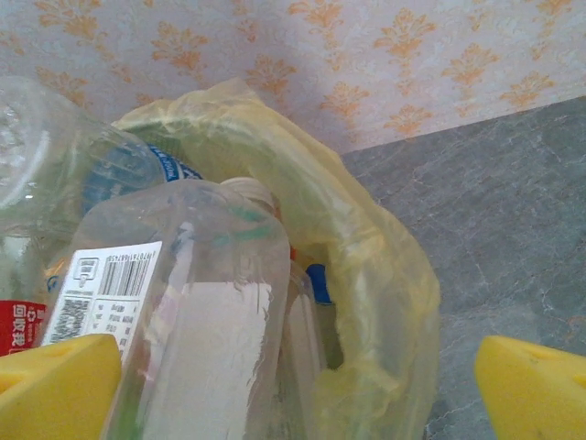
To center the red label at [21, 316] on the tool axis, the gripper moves 11.6 cm left and 3.0 cm down.
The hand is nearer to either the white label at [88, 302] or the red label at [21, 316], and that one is the white label.
